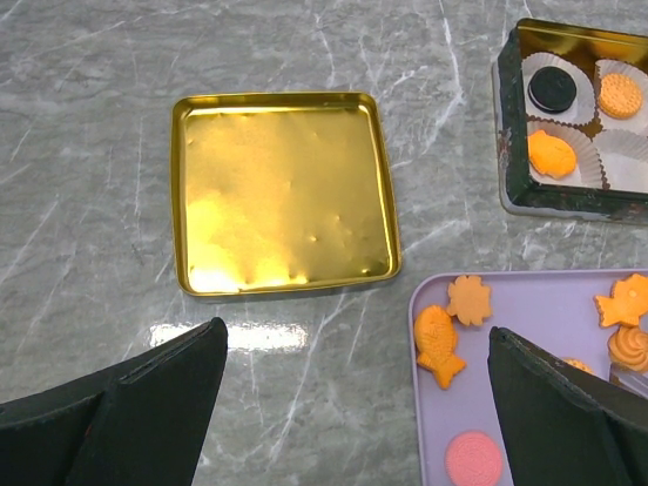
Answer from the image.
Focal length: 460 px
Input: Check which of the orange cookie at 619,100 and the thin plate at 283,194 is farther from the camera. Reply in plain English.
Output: Looks like the orange cookie.
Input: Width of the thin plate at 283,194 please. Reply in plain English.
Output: Best guess: 18.1 centimeters.
